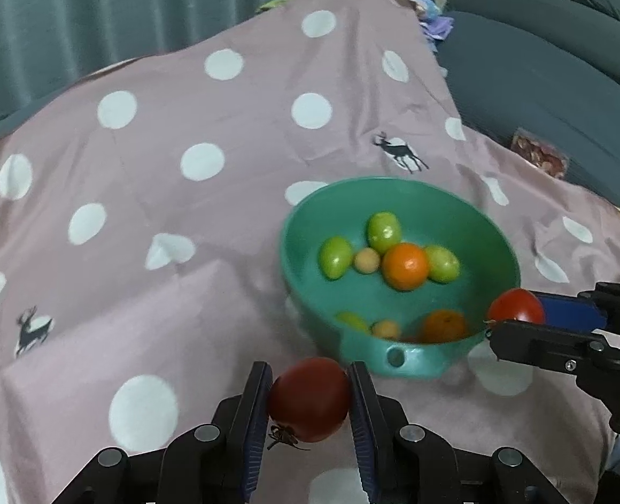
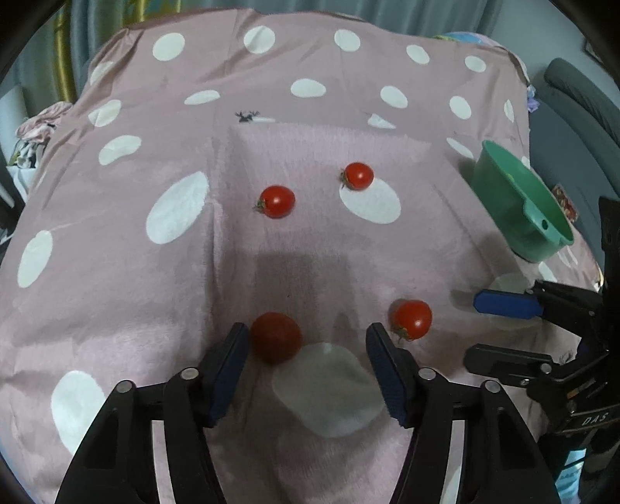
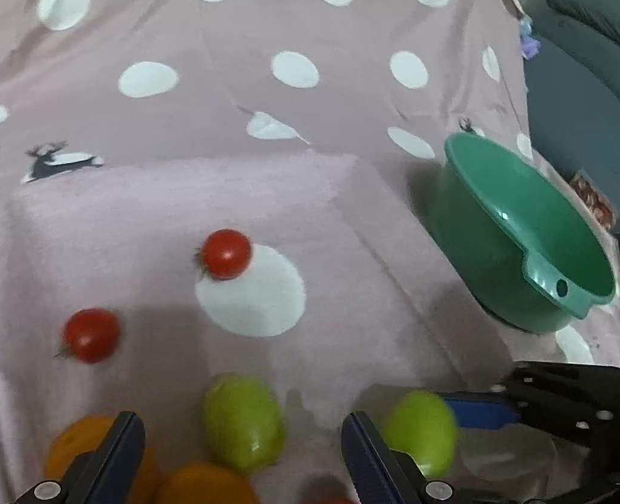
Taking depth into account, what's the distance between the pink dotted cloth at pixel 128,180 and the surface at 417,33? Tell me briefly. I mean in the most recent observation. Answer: Best guess: 0.562 metres.
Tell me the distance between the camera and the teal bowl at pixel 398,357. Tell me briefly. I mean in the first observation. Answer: Roughly 0.186 metres from the viewpoint.
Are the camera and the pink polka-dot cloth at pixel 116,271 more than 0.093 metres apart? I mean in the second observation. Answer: yes
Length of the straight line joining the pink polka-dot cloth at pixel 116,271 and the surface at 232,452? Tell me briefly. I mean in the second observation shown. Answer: Estimated: 0.155 metres.
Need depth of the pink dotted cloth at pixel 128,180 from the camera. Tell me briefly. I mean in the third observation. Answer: It's roughly 0.222 metres from the lens.
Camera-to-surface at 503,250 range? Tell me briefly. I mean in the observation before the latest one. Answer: Depth: 0.185 metres.
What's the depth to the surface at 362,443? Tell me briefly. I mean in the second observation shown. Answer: Estimated at 0.093 metres.
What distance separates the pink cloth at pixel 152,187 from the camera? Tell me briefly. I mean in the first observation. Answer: Around 0.446 metres.
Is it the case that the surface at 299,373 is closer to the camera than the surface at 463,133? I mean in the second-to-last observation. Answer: yes
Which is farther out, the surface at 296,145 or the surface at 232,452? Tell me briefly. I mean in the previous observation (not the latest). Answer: My answer is the surface at 296,145.
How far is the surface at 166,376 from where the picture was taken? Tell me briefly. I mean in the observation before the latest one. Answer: Maybe 0.105 metres.
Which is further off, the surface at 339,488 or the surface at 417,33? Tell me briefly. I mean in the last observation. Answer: The farther one is the surface at 417,33.
